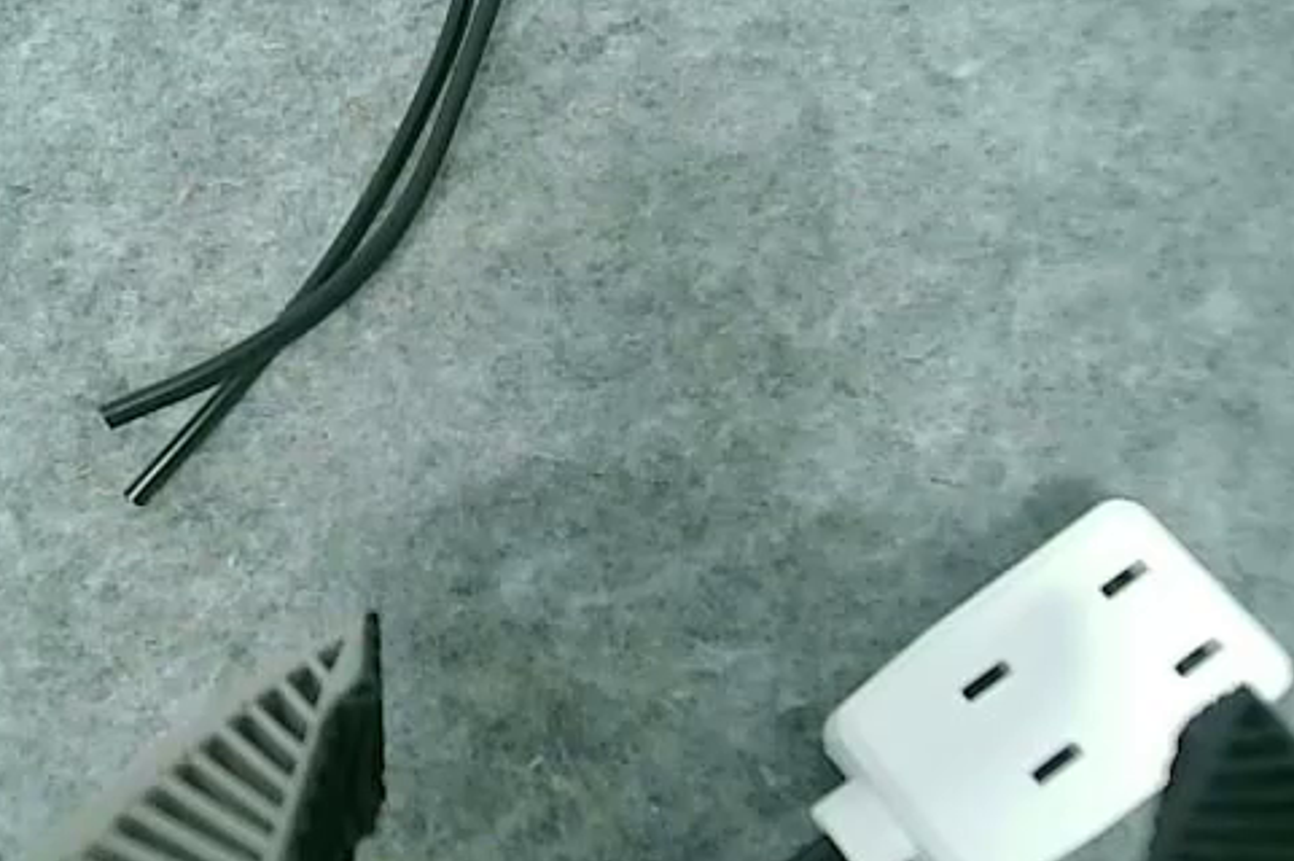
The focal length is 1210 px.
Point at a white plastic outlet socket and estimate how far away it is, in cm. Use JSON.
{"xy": [1023, 725], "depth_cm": 14.8}
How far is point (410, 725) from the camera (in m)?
0.177
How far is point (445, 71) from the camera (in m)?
0.212
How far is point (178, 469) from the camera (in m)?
0.195
